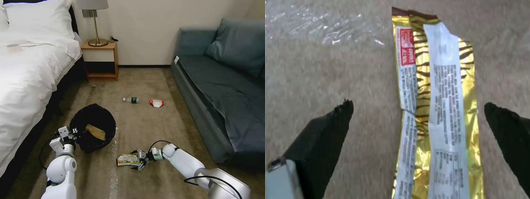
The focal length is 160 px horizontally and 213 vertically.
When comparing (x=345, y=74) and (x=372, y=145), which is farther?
(x=345, y=74)

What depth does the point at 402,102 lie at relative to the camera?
6.27 inches

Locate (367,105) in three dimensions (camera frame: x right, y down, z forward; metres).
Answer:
(-0.031, 0.005, 0.174)

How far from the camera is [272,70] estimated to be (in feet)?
0.609

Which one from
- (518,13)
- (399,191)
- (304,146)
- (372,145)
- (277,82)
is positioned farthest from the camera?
(518,13)

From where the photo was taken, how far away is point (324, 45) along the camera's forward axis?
8.08 inches

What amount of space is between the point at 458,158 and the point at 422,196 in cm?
4.2

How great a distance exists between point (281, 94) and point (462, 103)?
185 millimetres

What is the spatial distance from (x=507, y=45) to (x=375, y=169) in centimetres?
21.1

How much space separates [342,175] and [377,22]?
0.154m

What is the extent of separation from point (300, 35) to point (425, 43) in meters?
0.154

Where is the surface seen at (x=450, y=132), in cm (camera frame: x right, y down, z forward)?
(5.1, 2.4, 15.2)

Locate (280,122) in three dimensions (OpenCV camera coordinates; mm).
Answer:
(-112, 17, 162)

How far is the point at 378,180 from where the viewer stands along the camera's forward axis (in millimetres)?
142

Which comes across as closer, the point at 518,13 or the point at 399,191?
the point at 399,191

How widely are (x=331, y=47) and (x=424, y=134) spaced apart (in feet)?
0.453

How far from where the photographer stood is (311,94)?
0.176m

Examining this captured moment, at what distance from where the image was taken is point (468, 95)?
0.520 ft

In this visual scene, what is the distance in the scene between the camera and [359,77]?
0.188m

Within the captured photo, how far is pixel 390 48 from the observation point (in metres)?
0.208

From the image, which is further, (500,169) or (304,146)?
(500,169)

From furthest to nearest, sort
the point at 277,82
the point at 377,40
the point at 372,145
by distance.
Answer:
the point at 377,40
the point at 277,82
the point at 372,145

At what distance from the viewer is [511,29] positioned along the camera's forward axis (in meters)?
0.231
